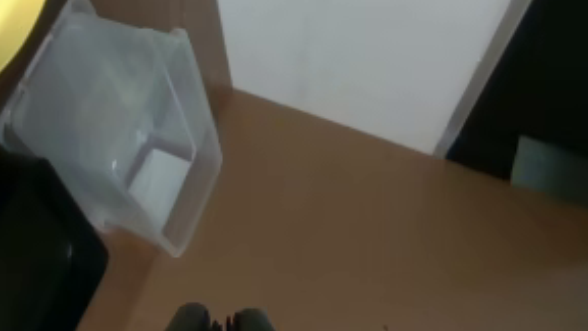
**From this vantage point, how far off is pixel (x=254, y=21), in cm? Digits only.**
92.7

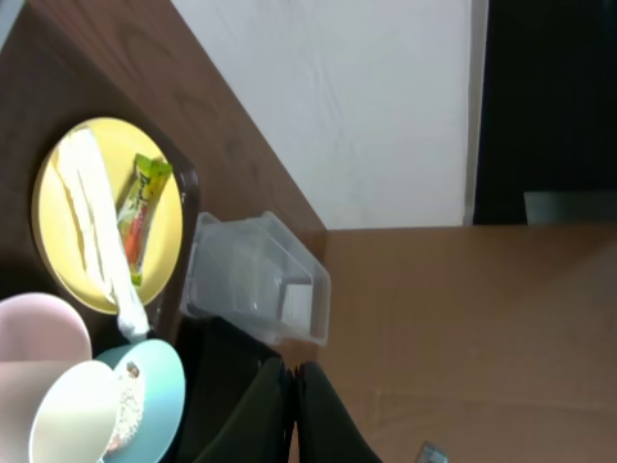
**From this vantage point, how far off is pixel (x=509, y=333), in cm? Digits only.**
93.7

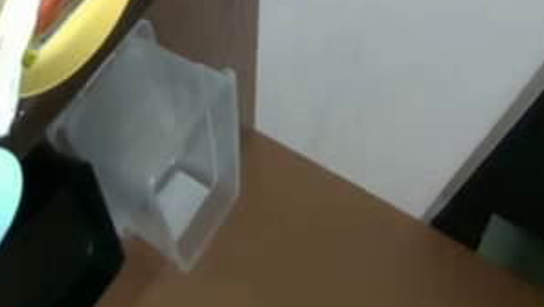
**From this vantage point, how far off is pixel (x=267, y=227), in cm? Digits only.**
109.0

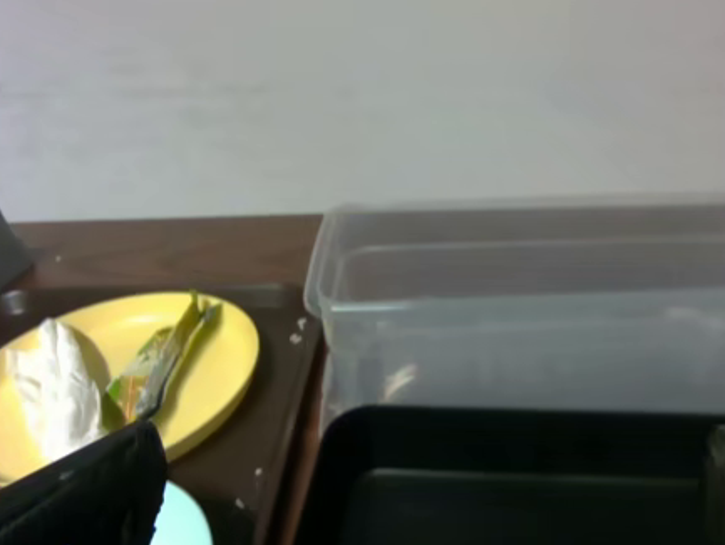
**From this vantage point, how far off is pixel (x=92, y=0), in cm? Digits only.**
54.9

